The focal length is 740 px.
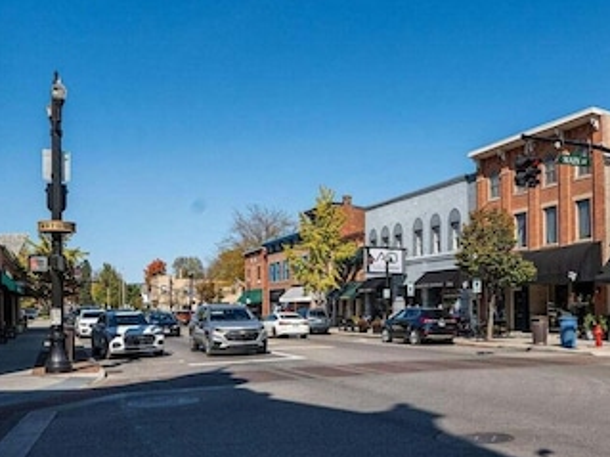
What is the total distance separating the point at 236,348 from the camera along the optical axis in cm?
2570

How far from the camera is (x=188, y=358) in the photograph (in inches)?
997

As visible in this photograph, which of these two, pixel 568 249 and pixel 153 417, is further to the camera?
pixel 568 249

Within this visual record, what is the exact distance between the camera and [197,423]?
10.9 metres

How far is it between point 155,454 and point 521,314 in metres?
31.8

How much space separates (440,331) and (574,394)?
18582 millimetres

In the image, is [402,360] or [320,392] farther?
[402,360]

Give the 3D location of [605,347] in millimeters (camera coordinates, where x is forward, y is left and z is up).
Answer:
(26718, -11348, -4454)

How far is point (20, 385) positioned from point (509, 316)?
27.5m

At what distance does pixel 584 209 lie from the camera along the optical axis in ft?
110

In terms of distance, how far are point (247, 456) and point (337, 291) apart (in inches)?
1818

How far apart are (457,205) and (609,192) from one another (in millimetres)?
11697

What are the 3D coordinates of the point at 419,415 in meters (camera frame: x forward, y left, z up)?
(10.85, -1.73, -2.82)

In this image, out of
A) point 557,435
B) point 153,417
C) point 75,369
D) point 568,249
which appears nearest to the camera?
point 557,435

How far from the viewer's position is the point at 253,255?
79.4 m

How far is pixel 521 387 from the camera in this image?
1422 centimetres

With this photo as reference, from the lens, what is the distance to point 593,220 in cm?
3248

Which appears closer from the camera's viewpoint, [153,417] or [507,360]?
[153,417]

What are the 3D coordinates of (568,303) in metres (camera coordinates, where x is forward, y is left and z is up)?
(33.45, -12.36, -3.46)

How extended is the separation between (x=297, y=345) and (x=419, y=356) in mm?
9758

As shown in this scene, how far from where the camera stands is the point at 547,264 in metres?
34.1

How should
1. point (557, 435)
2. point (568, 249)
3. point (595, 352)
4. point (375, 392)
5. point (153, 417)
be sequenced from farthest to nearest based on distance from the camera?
1. point (568, 249)
2. point (595, 352)
3. point (375, 392)
4. point (153, 417)
5. point (557, 435)

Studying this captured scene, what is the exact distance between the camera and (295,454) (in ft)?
27.5
